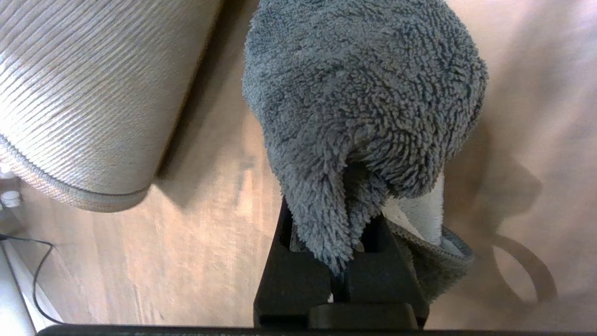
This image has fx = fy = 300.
**Question:** Where along the depth axis is the spot at (517, 157), counting from the camera? Roughly is fine.
**Answer:** 6 in

**Question:** hey which is further back, the spot at (124, 203) or the spot at (153, 221)
**Answer:** the spot at (153, 221)

**Question:** depth of the spot at (100, 170)
Roughly is fine.
**Answer:** 9 in

